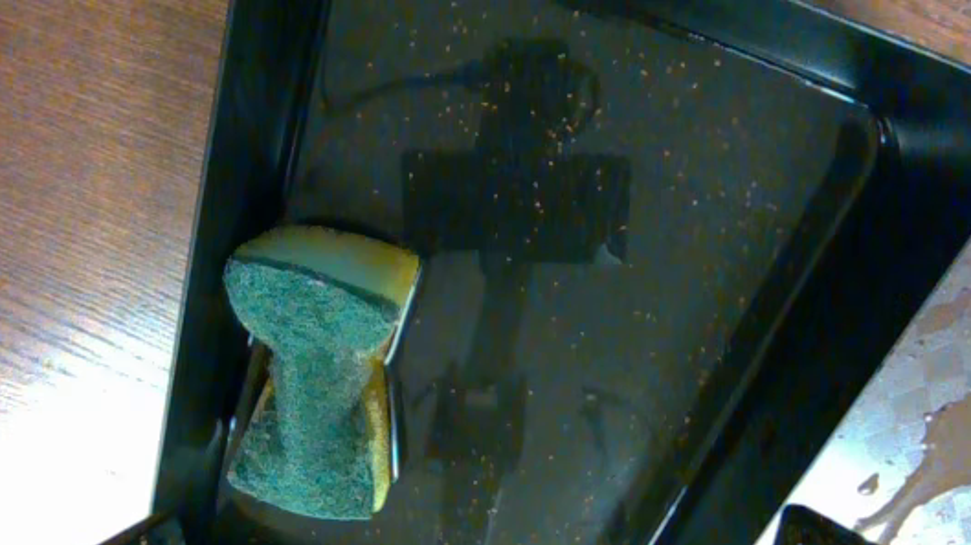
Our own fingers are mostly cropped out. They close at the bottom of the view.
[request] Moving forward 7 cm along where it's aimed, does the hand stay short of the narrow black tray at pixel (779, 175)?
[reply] Yes.
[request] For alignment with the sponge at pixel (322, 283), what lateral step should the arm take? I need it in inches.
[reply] Left by 1.8 in.
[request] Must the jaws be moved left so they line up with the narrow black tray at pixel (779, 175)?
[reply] No.
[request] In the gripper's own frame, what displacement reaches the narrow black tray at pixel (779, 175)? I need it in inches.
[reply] Right by 3.6 in, then up by 1.4 in, then forward by 4.6 in.
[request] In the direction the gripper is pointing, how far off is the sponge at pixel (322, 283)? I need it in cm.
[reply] 8.7 cm.
